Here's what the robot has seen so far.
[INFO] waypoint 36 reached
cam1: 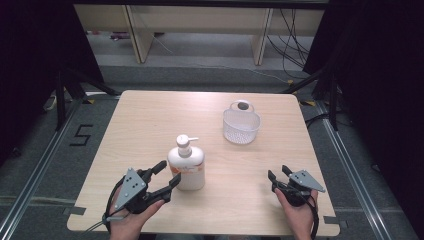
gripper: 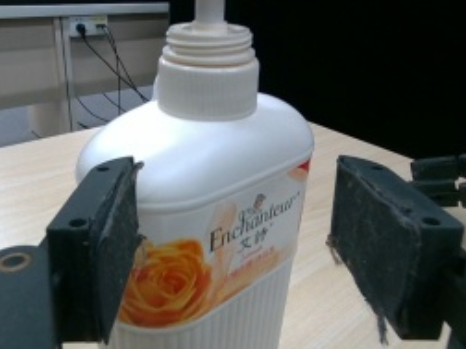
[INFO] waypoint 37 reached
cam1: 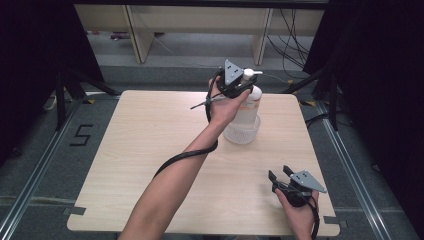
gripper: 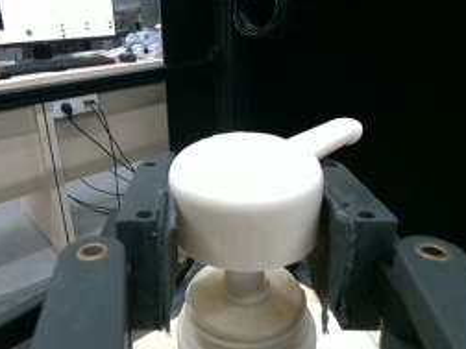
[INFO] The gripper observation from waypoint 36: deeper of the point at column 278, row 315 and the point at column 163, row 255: The point at column 278, row 315
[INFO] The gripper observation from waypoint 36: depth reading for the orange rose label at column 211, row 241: 0.13 meters
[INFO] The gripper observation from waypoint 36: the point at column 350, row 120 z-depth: 1.32 meters
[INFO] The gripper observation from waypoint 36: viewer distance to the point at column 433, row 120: 1.16 meters
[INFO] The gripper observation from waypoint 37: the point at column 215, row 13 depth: 1.16 meters
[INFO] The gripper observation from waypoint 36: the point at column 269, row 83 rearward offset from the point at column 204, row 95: 1.36 meters
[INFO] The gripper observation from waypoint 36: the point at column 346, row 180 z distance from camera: 0.10 meters
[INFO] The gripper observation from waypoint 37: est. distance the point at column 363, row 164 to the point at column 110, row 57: 1.09 meters
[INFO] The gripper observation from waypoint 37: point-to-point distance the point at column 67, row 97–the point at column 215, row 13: 0.50 meters
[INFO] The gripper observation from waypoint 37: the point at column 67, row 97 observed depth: 0.94 meters
